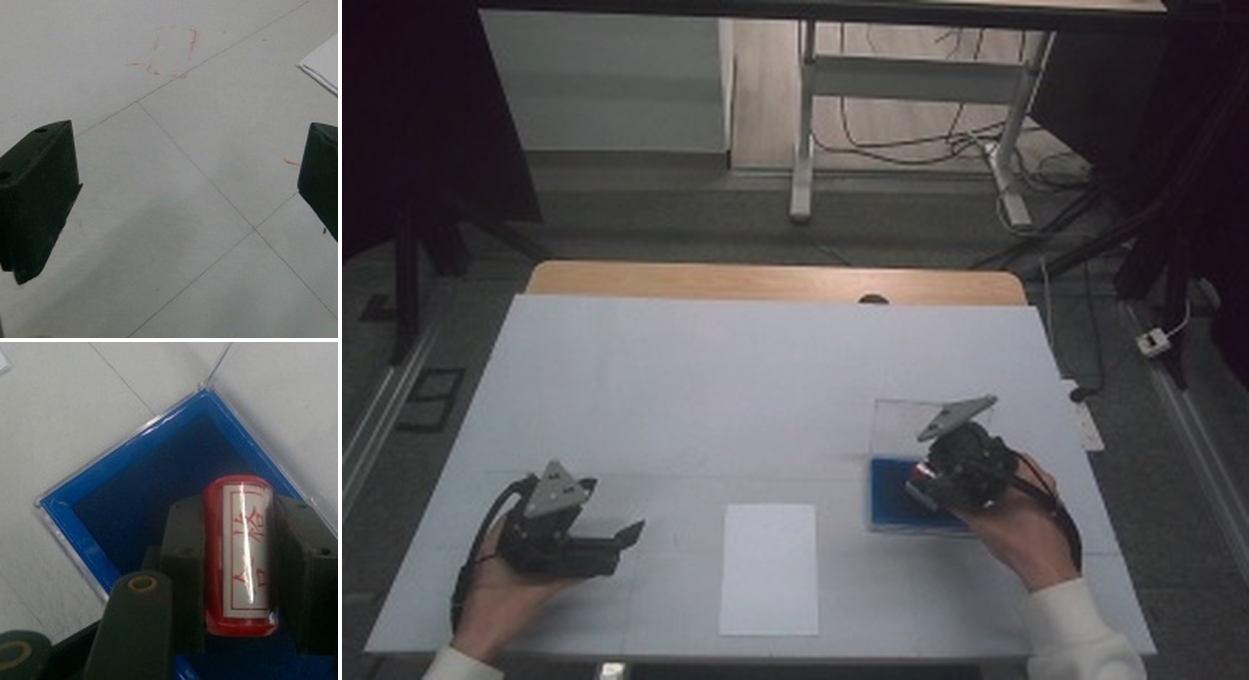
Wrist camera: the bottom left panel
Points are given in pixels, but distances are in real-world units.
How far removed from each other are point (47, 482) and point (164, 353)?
81mm

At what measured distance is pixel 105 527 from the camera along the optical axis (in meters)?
0.140

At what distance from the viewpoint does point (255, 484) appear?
9.2cm

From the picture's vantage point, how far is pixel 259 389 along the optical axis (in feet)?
0.556

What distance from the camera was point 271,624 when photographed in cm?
8.4

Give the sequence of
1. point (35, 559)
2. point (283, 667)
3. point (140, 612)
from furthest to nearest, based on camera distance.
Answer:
point (35, 559)
point (283, 667)
point (140, 612)

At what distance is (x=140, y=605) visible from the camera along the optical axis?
0.065 meters

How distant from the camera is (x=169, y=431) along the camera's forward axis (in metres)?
0.147

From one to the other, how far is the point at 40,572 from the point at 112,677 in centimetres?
11.1

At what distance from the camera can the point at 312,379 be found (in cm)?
17.1

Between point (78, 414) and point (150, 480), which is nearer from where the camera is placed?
point (150, 480)

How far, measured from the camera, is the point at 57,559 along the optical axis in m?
0.153

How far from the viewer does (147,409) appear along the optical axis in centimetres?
16.7

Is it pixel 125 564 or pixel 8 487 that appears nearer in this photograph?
pixel 125 564

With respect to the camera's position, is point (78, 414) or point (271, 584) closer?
point (271, 584)

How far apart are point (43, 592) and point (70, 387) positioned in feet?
0.297

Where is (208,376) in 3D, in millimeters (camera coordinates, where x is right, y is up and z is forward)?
(19, 64, 171)

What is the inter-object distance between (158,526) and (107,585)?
1.14 inches

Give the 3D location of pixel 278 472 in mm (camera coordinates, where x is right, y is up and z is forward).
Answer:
(45, 16, 144)

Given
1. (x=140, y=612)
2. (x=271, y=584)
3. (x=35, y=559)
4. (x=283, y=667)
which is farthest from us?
(x=35, y=559)

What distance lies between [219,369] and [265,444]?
4.3 cm

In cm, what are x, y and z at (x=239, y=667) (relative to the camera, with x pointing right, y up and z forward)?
(2.6, -5.7, 13.1)

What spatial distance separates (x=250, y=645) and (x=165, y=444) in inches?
3.33
